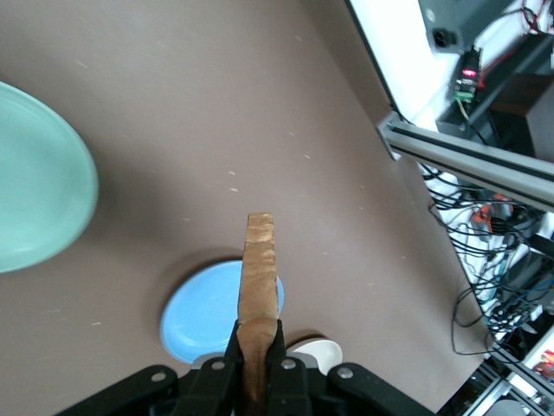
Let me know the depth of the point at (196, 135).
Around 16.5 in.
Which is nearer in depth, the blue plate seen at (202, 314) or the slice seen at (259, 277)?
Should be the slice.
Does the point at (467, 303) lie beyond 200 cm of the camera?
no
